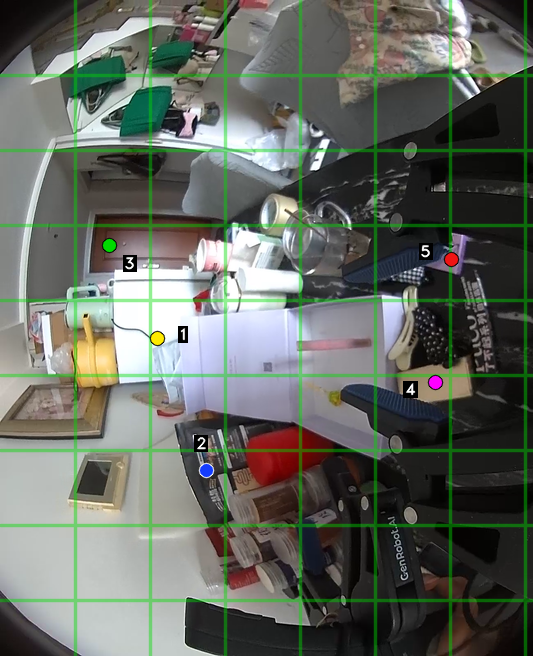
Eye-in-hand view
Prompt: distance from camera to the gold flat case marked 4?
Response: around 0.249 m

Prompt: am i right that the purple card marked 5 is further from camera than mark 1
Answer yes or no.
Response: no

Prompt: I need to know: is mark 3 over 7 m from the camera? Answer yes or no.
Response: no

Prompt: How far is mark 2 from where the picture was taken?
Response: around 0.449 m

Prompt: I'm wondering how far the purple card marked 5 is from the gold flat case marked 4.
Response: around 0.147 m

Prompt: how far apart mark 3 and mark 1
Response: around 3.154 m

